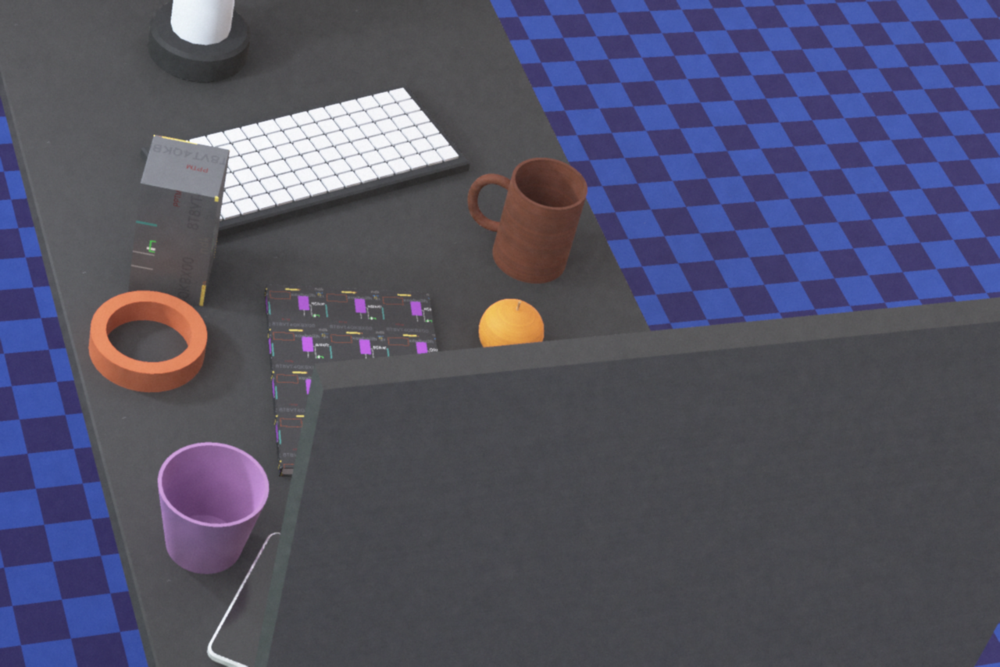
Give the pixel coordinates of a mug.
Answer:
[533,218]

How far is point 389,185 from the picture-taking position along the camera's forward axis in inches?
89.44

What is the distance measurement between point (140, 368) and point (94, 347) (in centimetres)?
4.7

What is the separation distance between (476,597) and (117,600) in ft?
4.544

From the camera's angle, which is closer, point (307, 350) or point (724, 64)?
point (307, 350)

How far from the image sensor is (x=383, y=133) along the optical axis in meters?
2.321

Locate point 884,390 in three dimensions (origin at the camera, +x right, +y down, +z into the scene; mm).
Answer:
(240, 35, 1443)

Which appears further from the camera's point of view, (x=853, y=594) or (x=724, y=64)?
(x=724, y=64)

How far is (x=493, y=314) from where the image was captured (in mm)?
2118

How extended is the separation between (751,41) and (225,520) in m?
2.096

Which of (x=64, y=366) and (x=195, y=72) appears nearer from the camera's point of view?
(x=195, y=72)

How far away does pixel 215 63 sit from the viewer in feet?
7.632

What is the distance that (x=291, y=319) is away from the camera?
2114 millimetres

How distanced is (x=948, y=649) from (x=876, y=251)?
1.850 metres

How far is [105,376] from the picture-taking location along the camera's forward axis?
6.674ft

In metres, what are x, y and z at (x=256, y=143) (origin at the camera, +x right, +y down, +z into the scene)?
(-0.239, -0.187, 2.269)

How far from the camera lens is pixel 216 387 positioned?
205.3 cm

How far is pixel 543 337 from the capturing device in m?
2.135
